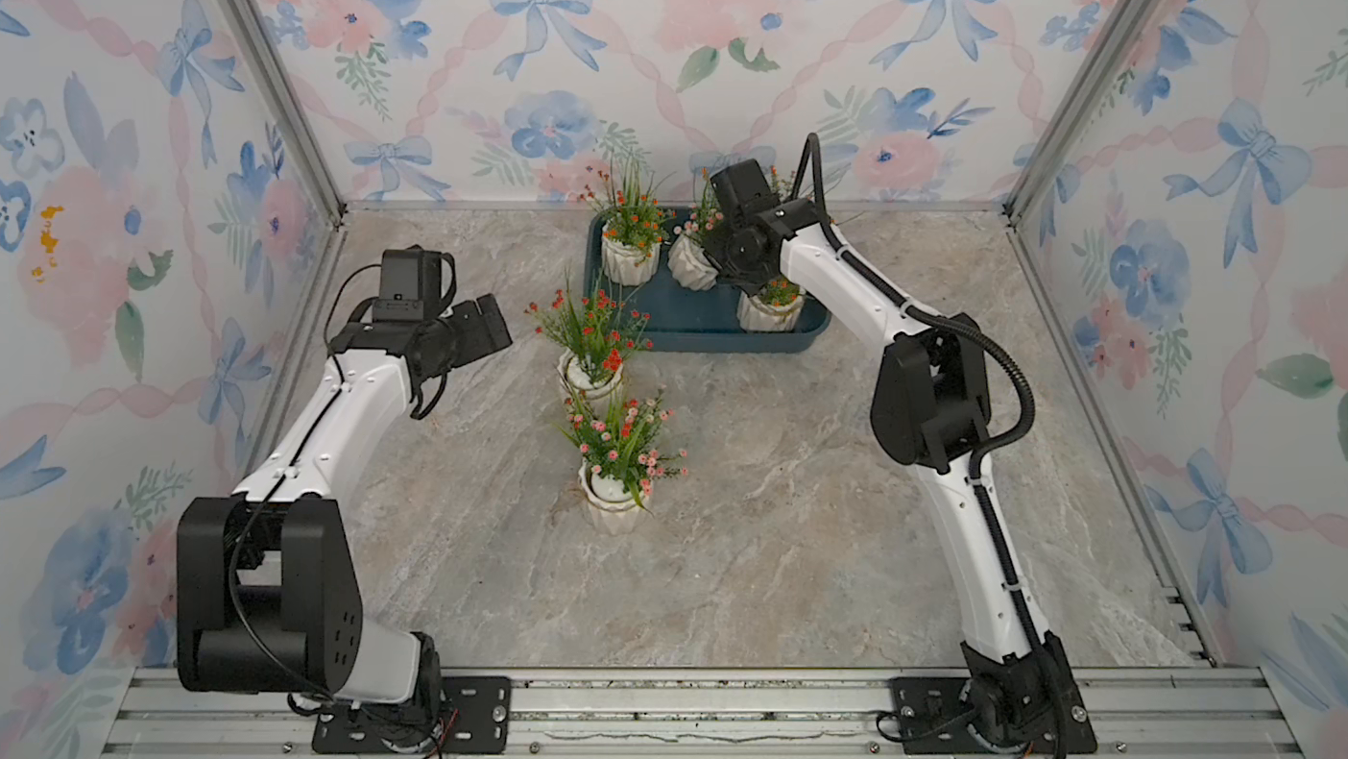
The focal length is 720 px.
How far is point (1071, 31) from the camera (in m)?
1.018
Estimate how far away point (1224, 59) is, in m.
0.839
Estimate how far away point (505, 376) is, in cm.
102.2
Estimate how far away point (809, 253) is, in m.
0.744
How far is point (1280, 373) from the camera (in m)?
0.768
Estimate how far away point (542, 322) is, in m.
0.936
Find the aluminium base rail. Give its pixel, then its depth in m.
(1174, 718), 0.777 m
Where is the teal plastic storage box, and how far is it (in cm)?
(666, 264), 109.6 cm
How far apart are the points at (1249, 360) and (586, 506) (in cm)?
76.1
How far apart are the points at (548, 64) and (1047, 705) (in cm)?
95.9
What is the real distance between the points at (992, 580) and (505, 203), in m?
0.906
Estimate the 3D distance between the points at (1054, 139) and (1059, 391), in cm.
40.0
